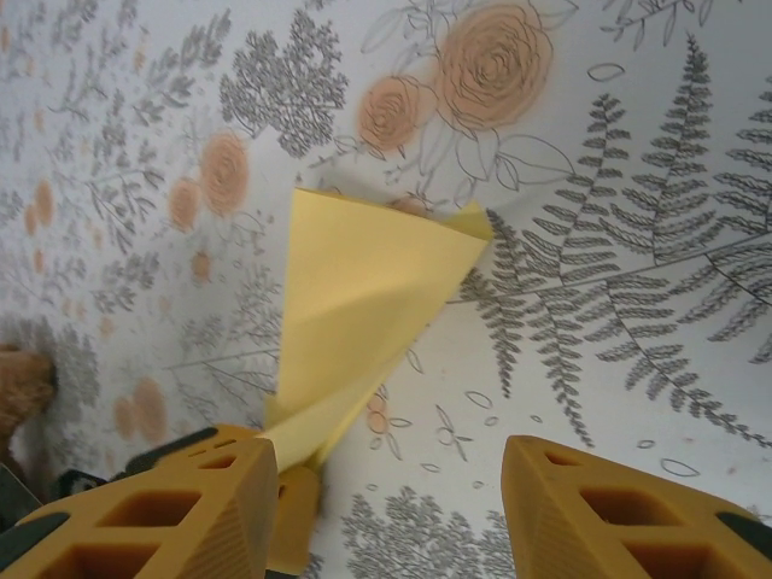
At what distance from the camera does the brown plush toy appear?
15.7 inches
